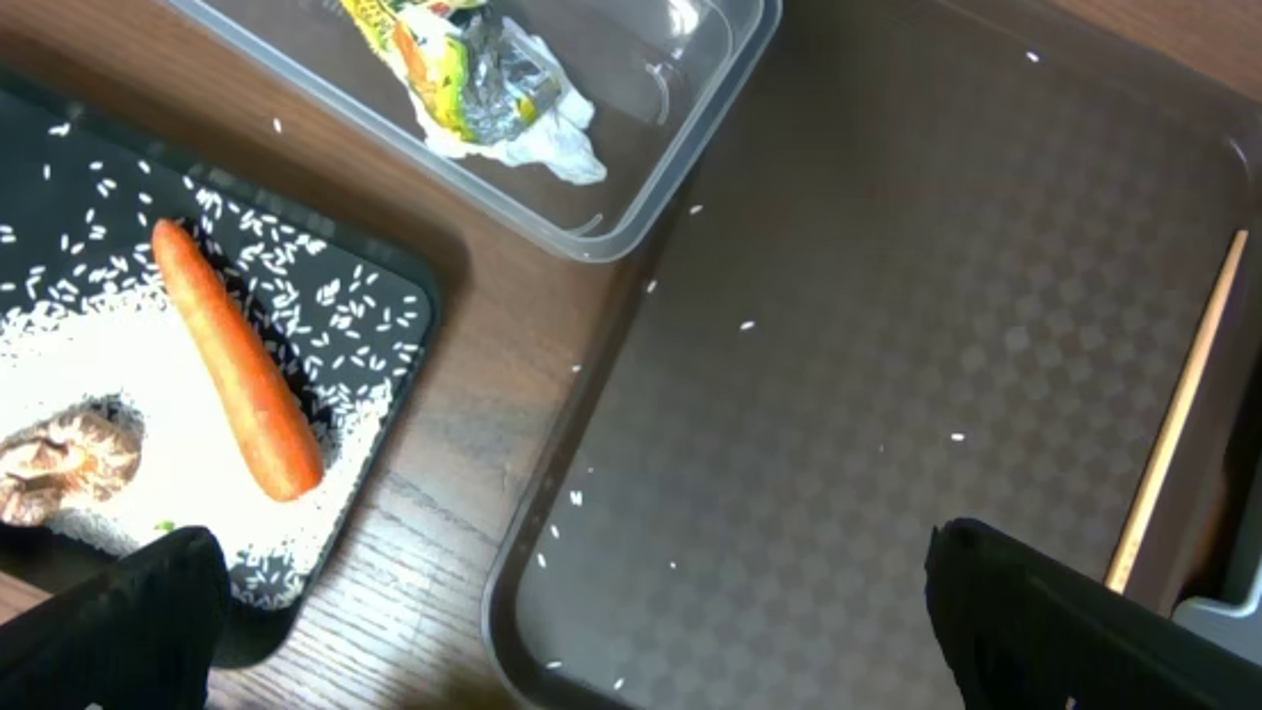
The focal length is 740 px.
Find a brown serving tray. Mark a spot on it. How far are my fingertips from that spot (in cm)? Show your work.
Where the fingertips would meet: pixel (571, 563), depth ≈ 9.5 cm
Brown serving tray: pixel (941, 329), depth ≈ 36.4 cm
Ahead = object depth − fingertip depth = 36.4 − 9.5 = 26.9 cm
Right of the fingertips ≈ 18.0 cm
Down from the fingertips ≈ -1.9 cm
Distance = √(ahead² + right² + down²) = √(26.9² + 18.0² + (-1.9)²) = 32.4 cm
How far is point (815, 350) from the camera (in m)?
0.36
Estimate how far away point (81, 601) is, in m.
0.07
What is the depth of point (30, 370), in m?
0.34
